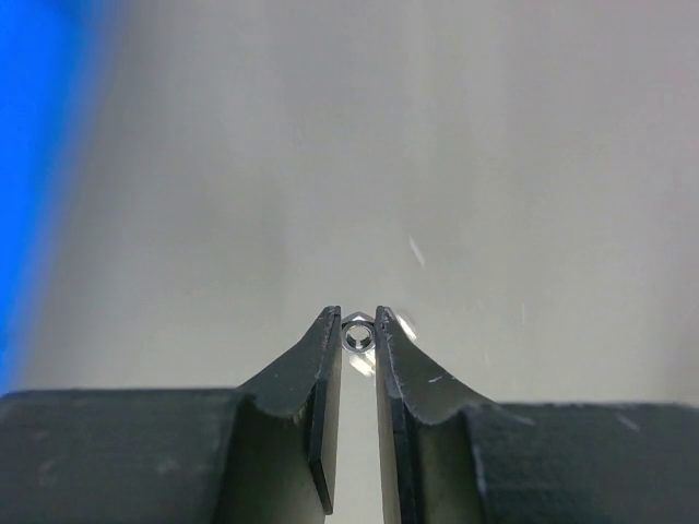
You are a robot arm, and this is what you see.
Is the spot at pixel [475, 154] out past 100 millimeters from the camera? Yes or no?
yes

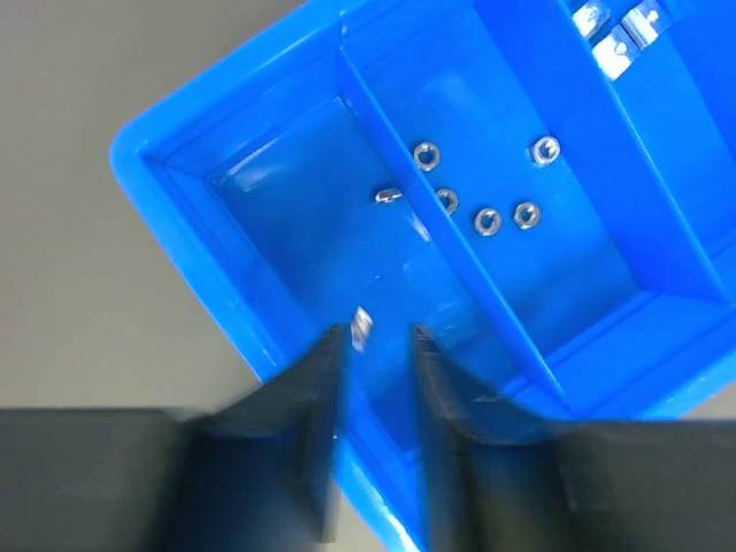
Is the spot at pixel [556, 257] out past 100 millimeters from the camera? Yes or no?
yes

